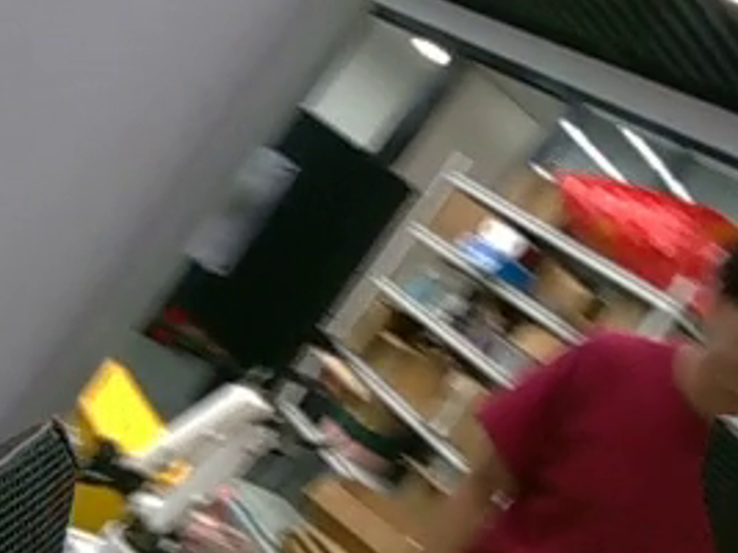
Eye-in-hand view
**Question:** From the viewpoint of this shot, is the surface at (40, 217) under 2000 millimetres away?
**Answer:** yes

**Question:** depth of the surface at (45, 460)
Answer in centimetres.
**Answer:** 13.8 centimetres

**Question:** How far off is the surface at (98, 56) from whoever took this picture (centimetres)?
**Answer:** 70.2 centimetres

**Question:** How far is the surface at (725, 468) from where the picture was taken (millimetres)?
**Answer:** 137 millimetres

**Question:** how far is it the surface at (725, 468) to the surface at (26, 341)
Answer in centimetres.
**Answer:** 67.7 centimetres

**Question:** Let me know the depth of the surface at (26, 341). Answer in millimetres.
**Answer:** 752 millimetres

